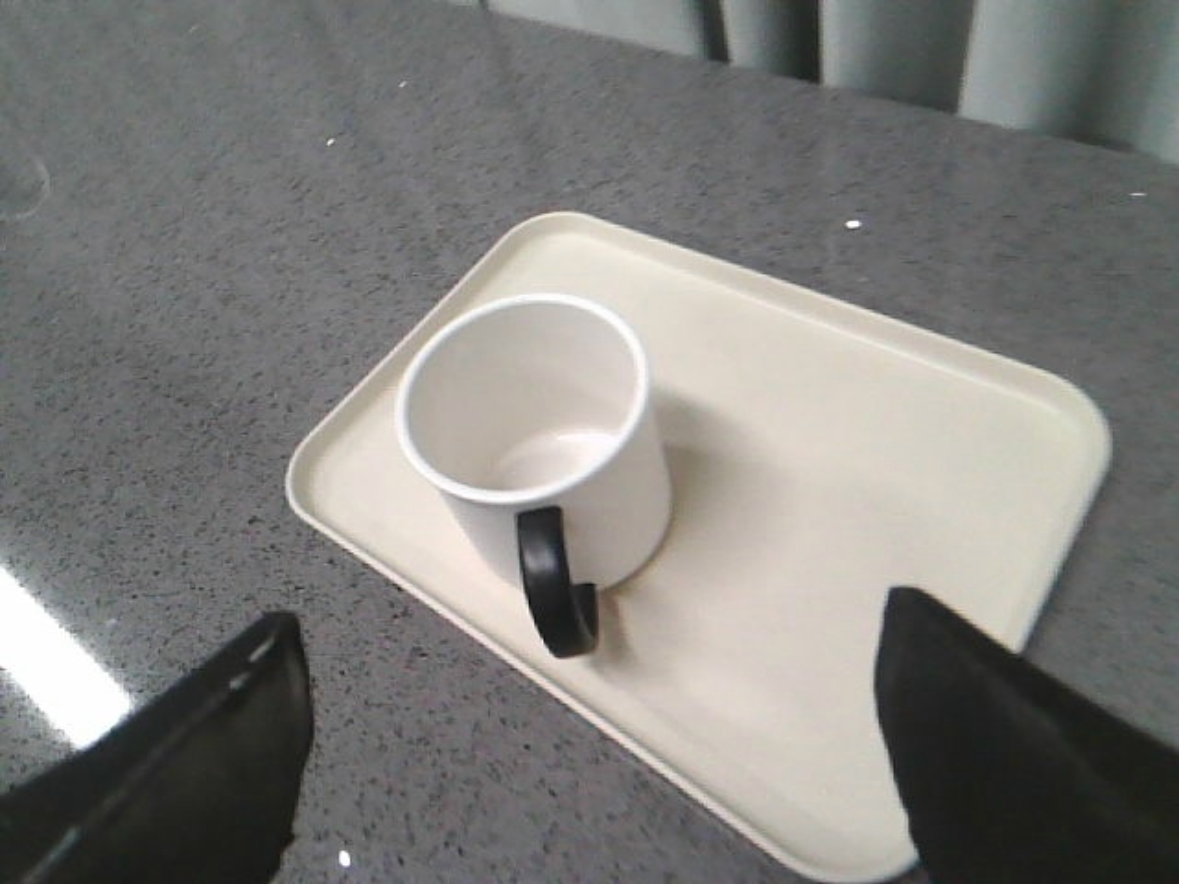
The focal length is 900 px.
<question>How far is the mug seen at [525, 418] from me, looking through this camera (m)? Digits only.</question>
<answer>0.404</answer>
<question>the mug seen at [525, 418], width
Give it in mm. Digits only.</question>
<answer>81</answer>
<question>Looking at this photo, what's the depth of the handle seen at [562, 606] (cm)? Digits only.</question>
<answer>29.8</answer>
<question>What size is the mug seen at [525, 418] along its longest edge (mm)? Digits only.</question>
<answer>118</answer>
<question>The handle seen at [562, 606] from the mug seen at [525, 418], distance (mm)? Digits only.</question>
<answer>124</answer>
